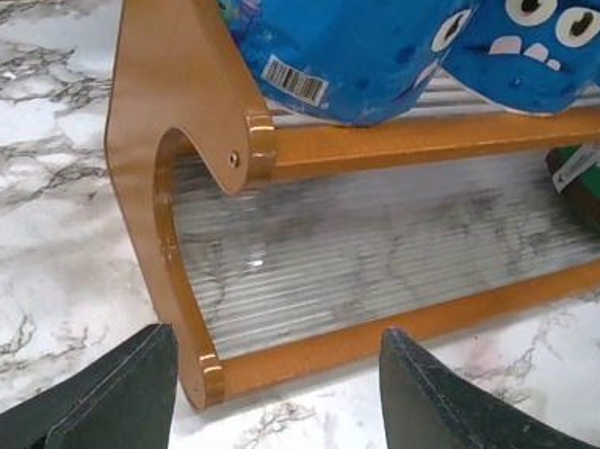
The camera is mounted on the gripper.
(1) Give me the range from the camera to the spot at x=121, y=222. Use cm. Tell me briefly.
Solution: Looking through the camera, the spot at x=121, y=222 is about 38.4 cm away.
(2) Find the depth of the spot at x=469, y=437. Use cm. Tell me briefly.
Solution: The spot at x=469, y=437 has a depth from the camera of 7.9 cm.
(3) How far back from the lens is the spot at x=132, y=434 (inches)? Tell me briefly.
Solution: In this image, the depth of the spot at x=132, y=434 is roughly 4.5 in.
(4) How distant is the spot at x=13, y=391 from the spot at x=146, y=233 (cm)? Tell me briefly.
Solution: The spot at x=146, y=233 and the spot at x=13, y=391 are 10.8 cm apart.
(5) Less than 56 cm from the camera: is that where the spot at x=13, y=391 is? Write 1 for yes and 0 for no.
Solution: 1
